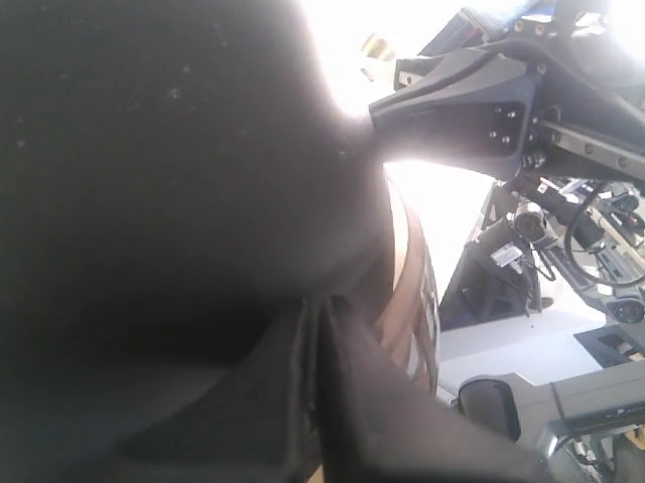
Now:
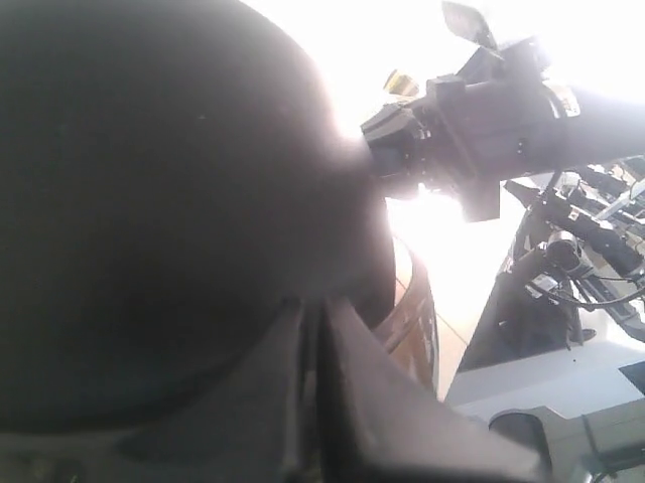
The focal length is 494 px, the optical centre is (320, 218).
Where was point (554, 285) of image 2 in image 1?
[519, 255]
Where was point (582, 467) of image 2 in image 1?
[548, 431]
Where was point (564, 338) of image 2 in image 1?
[524, 305]
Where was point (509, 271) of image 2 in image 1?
[476, 240]
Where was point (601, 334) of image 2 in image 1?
[558, 302]
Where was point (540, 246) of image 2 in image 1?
[507, 217]
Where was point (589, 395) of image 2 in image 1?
[544, 360]
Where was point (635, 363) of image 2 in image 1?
[589, 330]
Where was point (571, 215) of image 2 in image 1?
[540, 188]
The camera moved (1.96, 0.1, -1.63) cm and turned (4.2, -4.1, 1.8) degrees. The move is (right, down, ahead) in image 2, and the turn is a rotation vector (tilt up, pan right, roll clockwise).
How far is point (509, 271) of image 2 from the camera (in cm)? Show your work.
Match in image 1: (476, 240)
Lens distortion: small
Without the rotation = (476, 240) rotated by (-4.2, 4.1, -1.8) degrees = (518, 272)
Shift in x = 518 − 509 = 9 px, too small to triangulate
Estimated depth ≈ 119.1 cm
